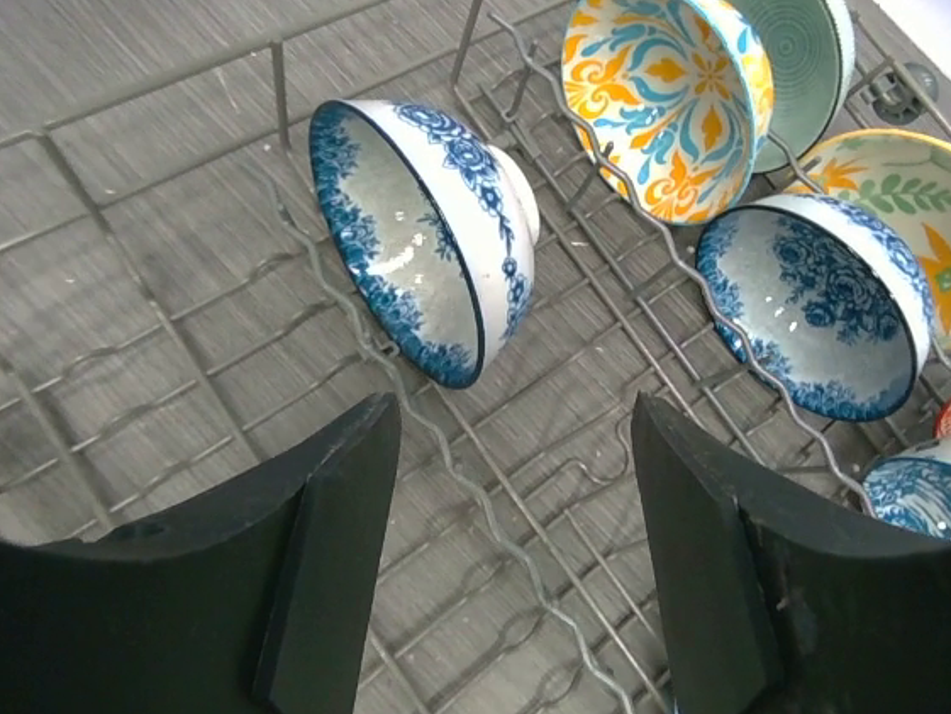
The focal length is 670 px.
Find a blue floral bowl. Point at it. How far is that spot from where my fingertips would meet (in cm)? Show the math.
Where the fingertips would meet: pixel (513, 409), depth: about 14.9 cm
Blue floral bowl: pixel (439, 306), depth: about 30.1 cm
Ahead = object depth - fingertip depth = 30.1 - 14.9 = 15.2 cm
Right of the fingertips: about -3.5 cm
Down from the fingertips: about -2.9 cm
Total distance = sqrt(ahead^2 + right^2 + down^2) = sqrt(15.2^2 + (-3.5)^2 + (-2.9)^2) = 15.9 cm
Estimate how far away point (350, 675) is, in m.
0.11
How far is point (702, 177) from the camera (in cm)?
34.4
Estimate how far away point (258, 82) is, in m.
0.34
